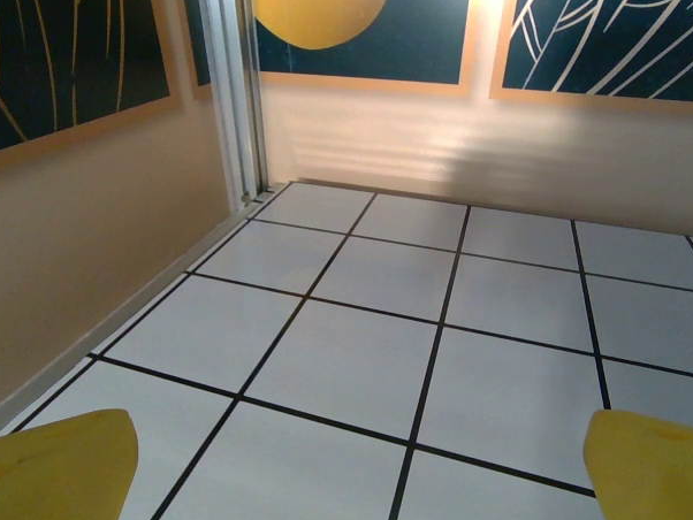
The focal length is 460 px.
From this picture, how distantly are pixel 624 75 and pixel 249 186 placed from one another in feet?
1.296

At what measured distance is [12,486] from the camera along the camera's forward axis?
64 mm

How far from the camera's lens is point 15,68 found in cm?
29.2

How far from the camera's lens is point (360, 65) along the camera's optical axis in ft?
1.533

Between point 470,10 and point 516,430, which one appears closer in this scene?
point 516,430

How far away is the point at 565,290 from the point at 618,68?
0.692 feet

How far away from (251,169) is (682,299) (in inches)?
17.14

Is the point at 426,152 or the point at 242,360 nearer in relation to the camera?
the point at 242,360

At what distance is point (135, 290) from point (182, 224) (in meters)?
0.088

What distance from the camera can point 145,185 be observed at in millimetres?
408

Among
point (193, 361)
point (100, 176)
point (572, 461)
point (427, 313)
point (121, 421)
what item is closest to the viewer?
point (121, 421)

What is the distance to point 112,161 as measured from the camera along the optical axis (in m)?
0.370

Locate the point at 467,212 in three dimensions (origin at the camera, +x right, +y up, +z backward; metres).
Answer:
(0.125, 0.049, -0.466)

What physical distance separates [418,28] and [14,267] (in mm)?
390

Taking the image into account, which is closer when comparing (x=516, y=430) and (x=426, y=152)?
(x=516, y=430)

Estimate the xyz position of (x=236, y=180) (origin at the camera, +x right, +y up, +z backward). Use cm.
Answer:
(-12.7, 9.2, -52.8)

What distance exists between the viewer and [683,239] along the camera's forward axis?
41.4 cm

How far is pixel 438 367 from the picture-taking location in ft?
0.914

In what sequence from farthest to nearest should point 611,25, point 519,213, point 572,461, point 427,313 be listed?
point 519,213 → point 611,25 → point 427,313 → point 572,461

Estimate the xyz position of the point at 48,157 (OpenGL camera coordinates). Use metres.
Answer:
(-0.208, 0.072, -0.319)

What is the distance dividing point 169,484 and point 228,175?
1.227 ft

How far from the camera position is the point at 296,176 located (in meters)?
0.552

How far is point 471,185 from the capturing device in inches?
19.14
